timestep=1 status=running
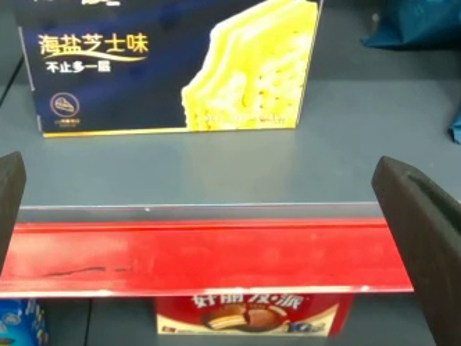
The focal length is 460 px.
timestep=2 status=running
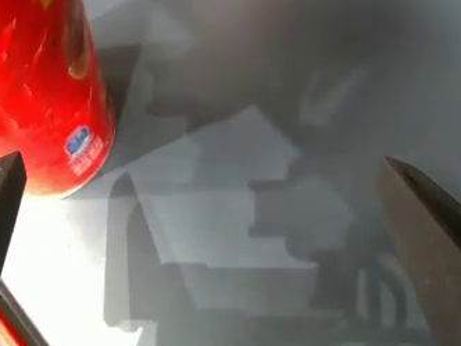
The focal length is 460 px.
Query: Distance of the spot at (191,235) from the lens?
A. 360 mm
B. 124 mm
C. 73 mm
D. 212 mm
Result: D. 212 mm
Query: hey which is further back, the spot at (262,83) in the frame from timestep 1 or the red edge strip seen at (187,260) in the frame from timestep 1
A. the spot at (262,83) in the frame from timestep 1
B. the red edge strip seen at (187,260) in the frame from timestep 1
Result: A. the spot at (262,83) in the frame from timestep 1
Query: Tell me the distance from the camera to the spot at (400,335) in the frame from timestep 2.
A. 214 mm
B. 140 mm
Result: A. 214 mm
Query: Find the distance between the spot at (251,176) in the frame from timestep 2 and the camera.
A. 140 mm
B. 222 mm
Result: B. 222 mm
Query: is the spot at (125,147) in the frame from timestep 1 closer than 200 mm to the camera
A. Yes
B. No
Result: B. No
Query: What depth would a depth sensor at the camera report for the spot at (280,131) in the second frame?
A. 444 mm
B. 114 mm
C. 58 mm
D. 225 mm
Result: D. 225 mm
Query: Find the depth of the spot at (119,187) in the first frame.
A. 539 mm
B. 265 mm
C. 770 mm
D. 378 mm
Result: B. 265 mm
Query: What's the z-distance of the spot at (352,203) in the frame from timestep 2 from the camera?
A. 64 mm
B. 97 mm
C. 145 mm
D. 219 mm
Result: D. 219 mm
